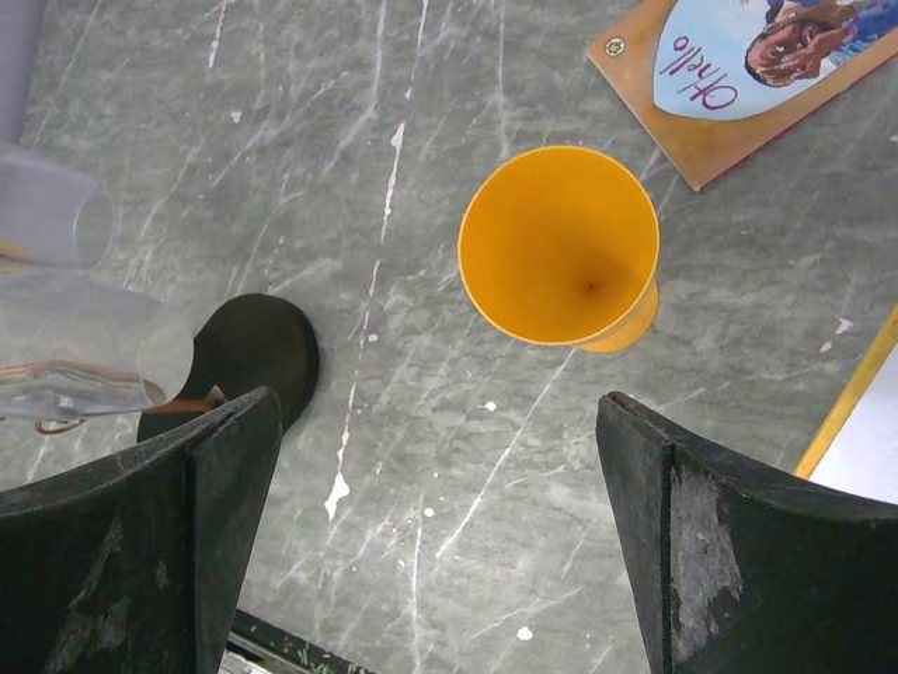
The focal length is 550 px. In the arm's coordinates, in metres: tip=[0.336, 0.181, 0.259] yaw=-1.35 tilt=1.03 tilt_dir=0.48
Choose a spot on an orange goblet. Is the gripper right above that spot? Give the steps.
Orange goblet: at (560, 246)
Going straight down, the gripper lands at: (594, 389)
Gap right in the picture ≈ -0.001 m
Gap up in the picture ≈ 0.076 m
Picture right, in the arm's axes = (cos(yaw), sin(yaw)) = (cos(-1.35), sin(-1.35)) = (0.219, -0.976)
Picture up, in the arm's axes = (-sin(yaw), cos(yaw)) = (0.976, 0.219)
Move = gap right × picture right + gap up × picture up = -0.001 × (0.219, -0.976) + 0.076 × (0.976, 0.219) = (0.074, 0.018) m
Goal = tip + move = (0.336, 0.181) + (0.074, 0.018) = (0.410, 0.199) m
Distance to move = √(0.074² + 0.018²) = 0.076 m
Lined up (within 0.02 m)? 0.076 ≥ 0.02, so no
